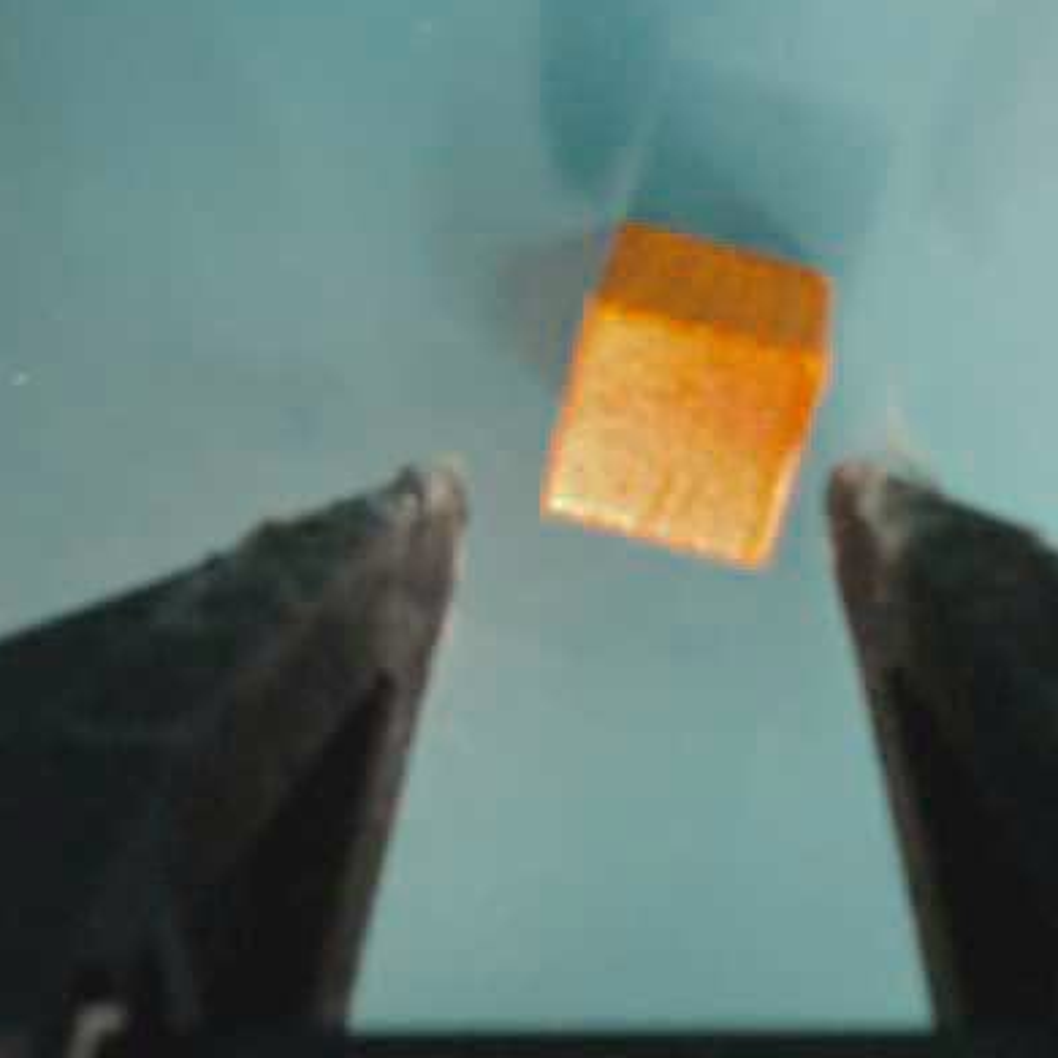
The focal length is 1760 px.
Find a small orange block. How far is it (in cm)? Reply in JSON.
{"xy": [687, 394], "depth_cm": 18.0}
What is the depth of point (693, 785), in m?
0.232
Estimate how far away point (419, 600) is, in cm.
13.9
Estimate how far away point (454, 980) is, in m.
0.252
